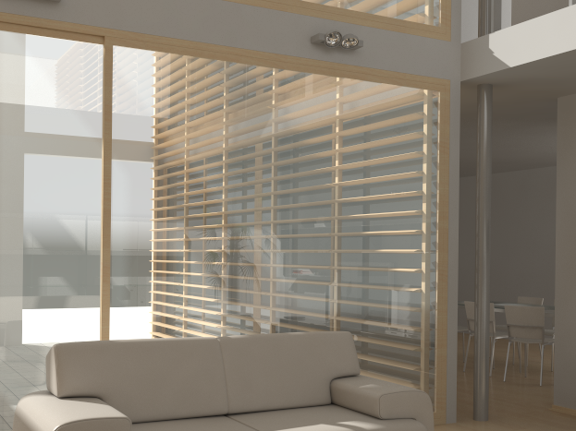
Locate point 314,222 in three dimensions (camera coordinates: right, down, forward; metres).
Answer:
(0.19, 0.05, 5.82)

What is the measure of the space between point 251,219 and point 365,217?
92 cm

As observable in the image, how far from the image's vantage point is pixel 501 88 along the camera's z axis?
6.66 metres

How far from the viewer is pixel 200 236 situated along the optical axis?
214 inches

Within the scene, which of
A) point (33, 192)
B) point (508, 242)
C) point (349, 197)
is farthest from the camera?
point (508, 242)

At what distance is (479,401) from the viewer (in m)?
6.38

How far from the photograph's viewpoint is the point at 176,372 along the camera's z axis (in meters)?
4.41

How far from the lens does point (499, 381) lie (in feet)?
27.7

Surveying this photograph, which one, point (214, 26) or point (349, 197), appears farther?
point (349, 197)

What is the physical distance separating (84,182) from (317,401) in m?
1.95

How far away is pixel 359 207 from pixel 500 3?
6.31 ft

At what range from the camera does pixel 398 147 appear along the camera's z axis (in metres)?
6.17

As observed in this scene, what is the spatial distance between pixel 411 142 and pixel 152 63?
2047 mm

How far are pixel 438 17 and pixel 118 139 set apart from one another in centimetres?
272

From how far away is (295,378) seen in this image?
4.69m

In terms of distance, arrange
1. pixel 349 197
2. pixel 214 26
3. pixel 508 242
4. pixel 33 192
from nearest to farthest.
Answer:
1. pixel 33 192
2. pixel 214 26
3. pixel 349 197
4. pixel 508 242

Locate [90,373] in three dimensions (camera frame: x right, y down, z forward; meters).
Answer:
(-1.00, 0.81, 4.22)

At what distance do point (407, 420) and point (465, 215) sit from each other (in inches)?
392

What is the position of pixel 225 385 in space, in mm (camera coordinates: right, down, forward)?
(-345, 935, 4500)

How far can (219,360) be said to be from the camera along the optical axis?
14.9 feet

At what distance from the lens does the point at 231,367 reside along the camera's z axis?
14.9 ft

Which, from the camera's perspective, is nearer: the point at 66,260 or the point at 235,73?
the point at 66,260
